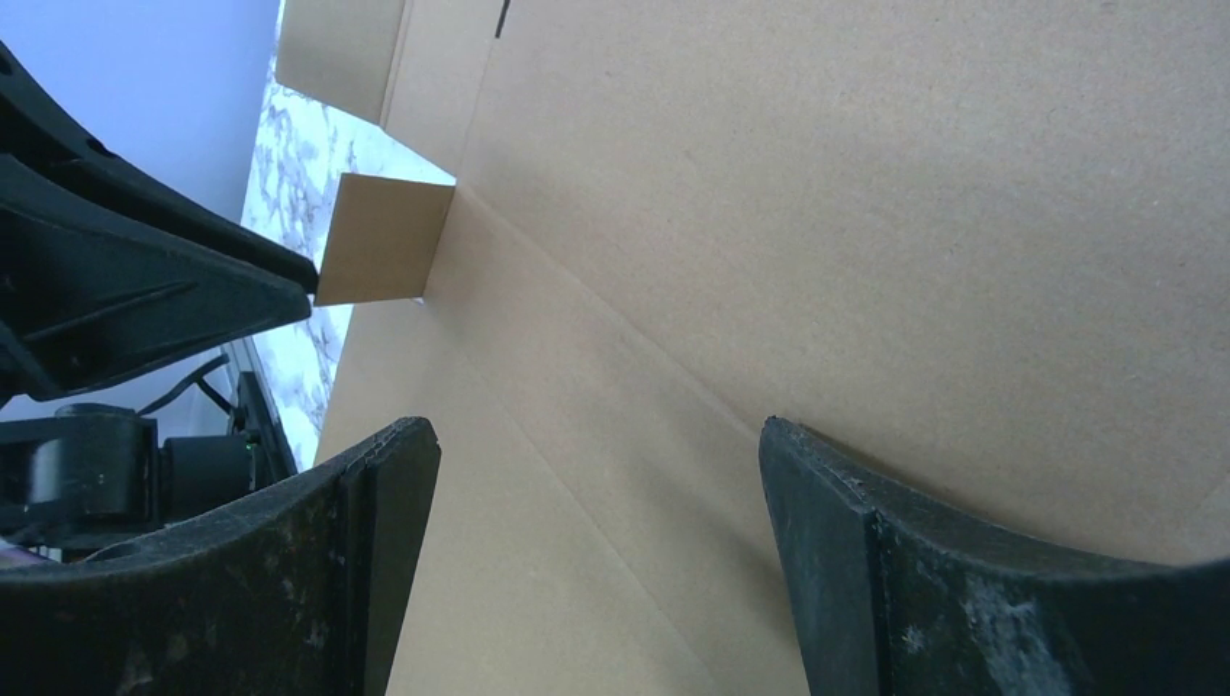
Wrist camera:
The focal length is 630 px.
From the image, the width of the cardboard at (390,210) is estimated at 4.7 cm.
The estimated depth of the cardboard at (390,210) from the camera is 26.3 cm.
